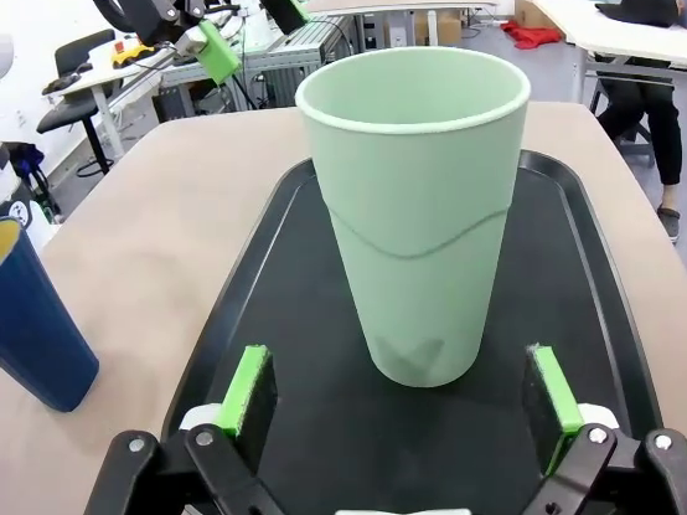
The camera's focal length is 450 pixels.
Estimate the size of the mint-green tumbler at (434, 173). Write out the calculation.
True span ≈ 14.9 cm
Edge pixels: (400, 48), (480, 339)
Apparent span = √((480 - 400)² + (339 - 48)²) = 302 px
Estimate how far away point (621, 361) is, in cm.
23.0
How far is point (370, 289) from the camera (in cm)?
19.0
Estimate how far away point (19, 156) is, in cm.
177.1
